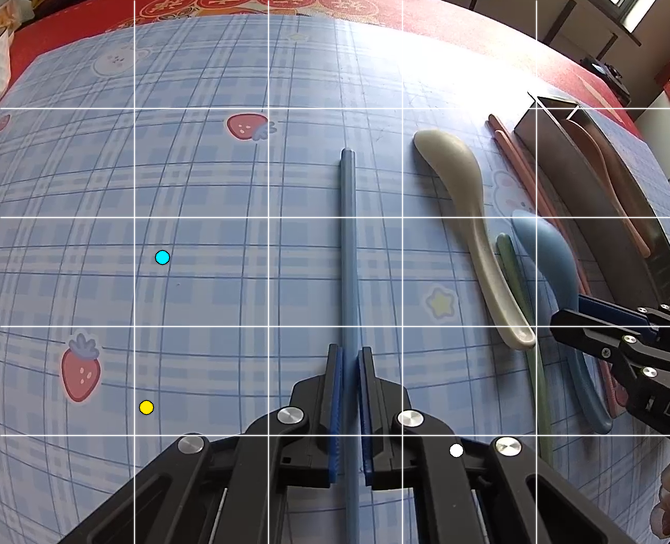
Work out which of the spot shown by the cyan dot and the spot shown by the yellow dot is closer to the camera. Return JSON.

{"answer": "spot shown by the yellow dot"}

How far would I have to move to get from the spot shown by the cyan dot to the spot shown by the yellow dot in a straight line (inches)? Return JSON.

{"answer_in": 2.6}

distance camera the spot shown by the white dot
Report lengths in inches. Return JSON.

{"answer_in": 2.5}

